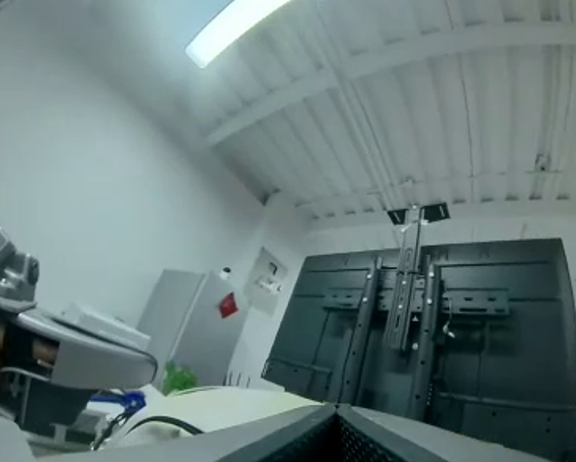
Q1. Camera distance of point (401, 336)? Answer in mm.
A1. 629 millimetres, roughly.

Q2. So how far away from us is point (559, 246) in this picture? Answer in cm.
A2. I'd estimate 53.5 centimetres.

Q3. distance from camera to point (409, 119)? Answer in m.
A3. Point (409, 119) sits about 1.844 metres away.

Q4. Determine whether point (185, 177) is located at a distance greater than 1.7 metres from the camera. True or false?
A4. true

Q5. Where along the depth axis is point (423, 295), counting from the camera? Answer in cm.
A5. Point (423, 295) sits about 67.2 centimetres away.

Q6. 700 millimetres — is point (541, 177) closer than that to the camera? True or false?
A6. false

